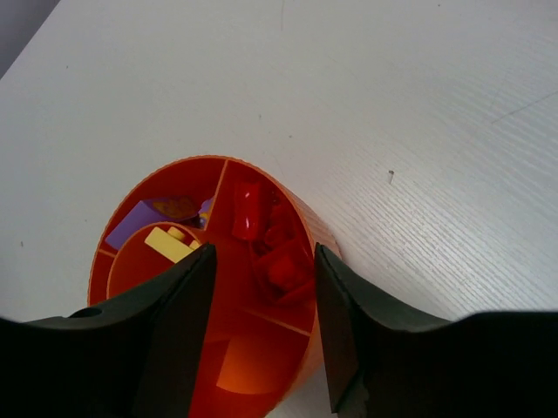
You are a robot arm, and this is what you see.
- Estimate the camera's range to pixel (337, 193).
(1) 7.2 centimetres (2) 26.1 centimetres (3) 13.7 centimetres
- 2
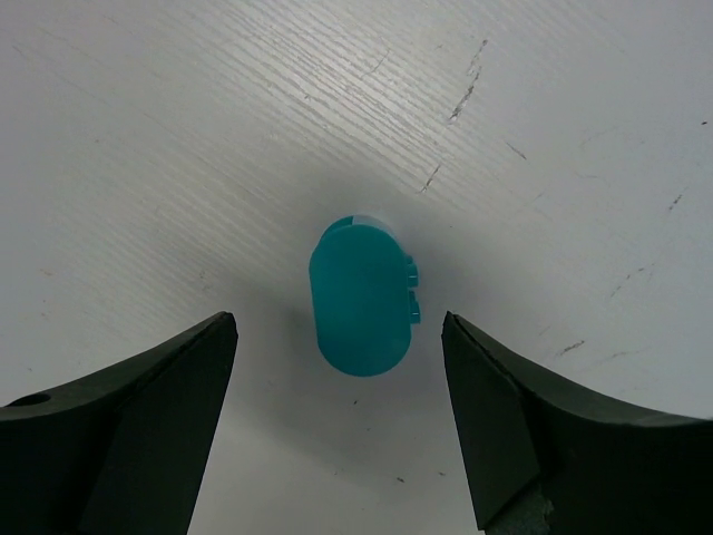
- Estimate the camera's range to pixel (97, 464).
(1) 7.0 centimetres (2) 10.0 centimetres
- 1
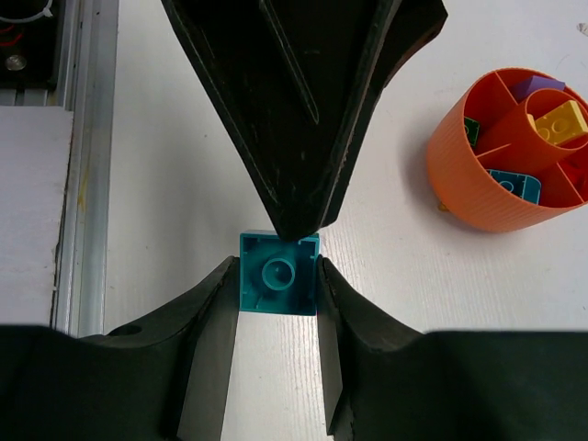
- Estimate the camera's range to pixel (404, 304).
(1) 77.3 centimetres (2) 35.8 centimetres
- 2
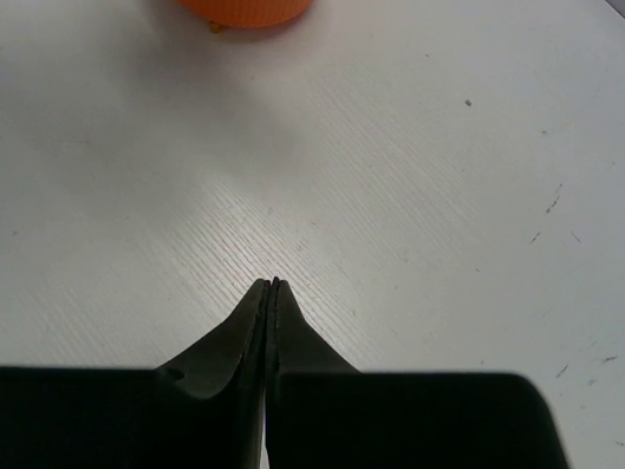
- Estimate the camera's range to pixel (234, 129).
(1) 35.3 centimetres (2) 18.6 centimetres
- 1
